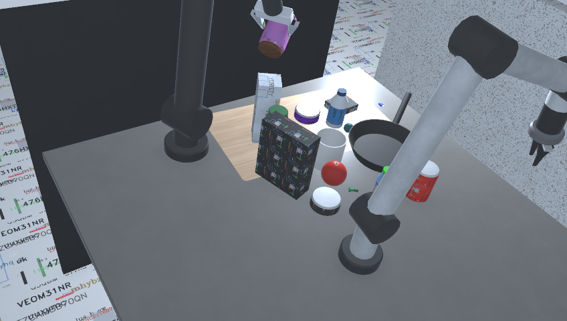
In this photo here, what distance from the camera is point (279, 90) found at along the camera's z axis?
1.412 meters

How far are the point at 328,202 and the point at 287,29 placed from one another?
0.601 metres

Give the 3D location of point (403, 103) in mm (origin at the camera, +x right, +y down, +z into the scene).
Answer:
(412, -194, 1699)

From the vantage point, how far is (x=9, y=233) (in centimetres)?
215.6

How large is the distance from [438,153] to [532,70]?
2.133 ft

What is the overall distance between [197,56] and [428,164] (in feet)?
2.293

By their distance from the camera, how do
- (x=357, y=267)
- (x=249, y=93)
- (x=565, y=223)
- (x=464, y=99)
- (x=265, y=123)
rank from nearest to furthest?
(x=464, y=99) < (x=357, y=267) < (x=265, y=123) < (x=565, y=223) < (x=249, y=93)

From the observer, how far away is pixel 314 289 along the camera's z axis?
3.836 ft

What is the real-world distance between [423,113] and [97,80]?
1.061m

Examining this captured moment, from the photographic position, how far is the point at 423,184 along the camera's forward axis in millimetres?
1384

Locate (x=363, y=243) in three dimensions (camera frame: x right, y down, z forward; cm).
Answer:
(19.0, 19.8, 117.5)

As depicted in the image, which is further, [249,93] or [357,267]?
[249,93]

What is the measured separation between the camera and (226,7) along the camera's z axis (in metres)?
1.684

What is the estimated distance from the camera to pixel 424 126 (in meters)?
0.991

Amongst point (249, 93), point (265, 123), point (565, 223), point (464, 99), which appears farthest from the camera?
point (249, 93)

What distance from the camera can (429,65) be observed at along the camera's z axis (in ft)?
6.016

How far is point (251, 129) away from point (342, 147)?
321 millimetres

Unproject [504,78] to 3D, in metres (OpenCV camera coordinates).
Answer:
(0.714, -0.265, 1.599)

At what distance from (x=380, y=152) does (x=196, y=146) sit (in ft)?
1.911

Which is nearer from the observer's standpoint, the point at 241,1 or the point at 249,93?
the point at 241,1

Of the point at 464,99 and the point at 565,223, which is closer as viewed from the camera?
the point at 464,99

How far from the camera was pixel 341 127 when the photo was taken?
1.658 metres

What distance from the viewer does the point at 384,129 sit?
5.406ft
